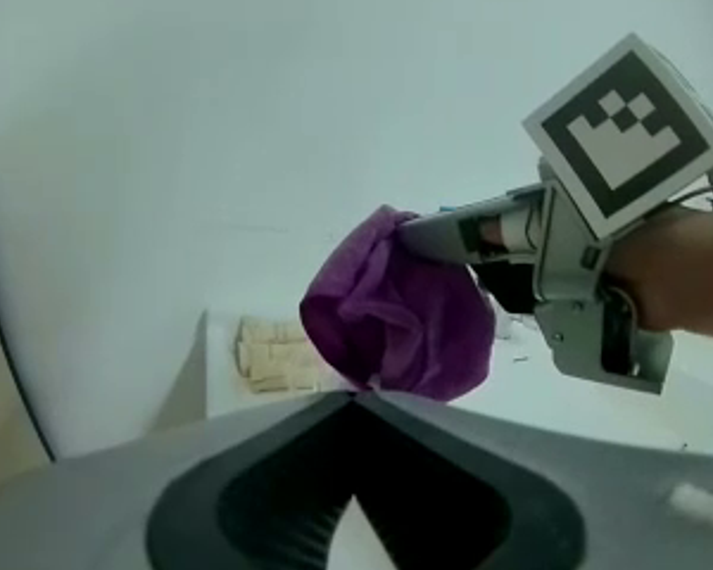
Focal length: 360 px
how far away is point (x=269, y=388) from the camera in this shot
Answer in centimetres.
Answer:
43.8
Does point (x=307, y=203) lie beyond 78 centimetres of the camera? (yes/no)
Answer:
No
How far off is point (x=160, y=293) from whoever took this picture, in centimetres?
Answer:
47.6
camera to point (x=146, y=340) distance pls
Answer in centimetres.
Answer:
48.9
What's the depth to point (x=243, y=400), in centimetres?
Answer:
40.6
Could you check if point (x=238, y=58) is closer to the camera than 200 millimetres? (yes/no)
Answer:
No
